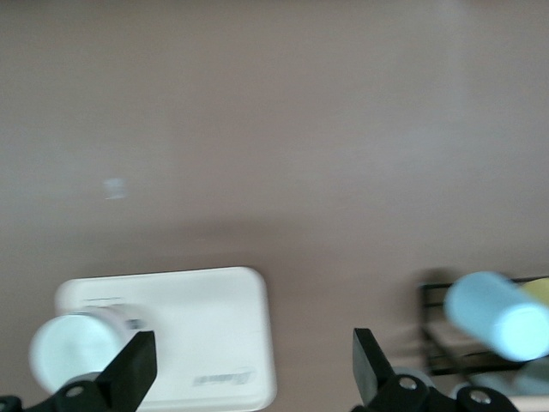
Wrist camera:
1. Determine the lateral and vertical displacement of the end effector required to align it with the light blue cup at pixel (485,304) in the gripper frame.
The in-plane displacement from the gripper axis to the light blue cup at pixel (485,304) amounts to 22.9 cm right and 5.3 cm down.
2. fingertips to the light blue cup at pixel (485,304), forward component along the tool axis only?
Along the gripper's pointing direction, the light blue cup at pixel (485,304) lies ahead of the fingertips by 17.9 cm.
